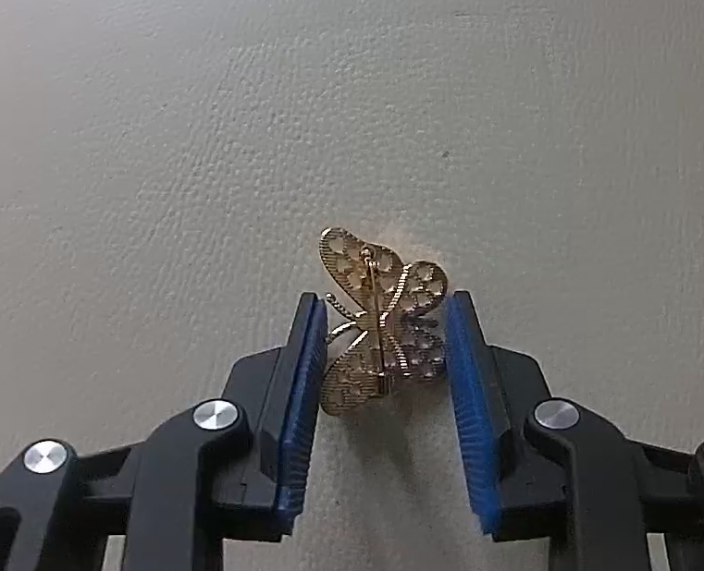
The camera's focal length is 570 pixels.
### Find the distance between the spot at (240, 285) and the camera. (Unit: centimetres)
14.2 centimetres

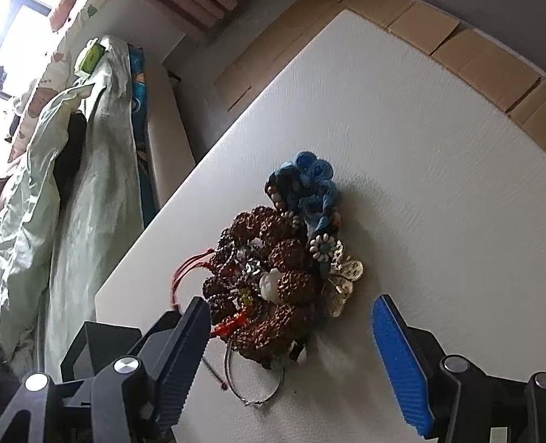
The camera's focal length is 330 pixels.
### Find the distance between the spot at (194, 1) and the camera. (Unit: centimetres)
122.8 centimetres

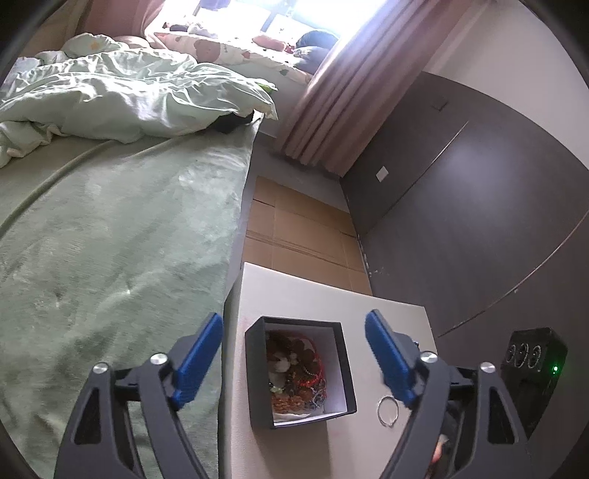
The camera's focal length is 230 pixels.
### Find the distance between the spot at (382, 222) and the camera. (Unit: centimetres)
124.6 centimetres

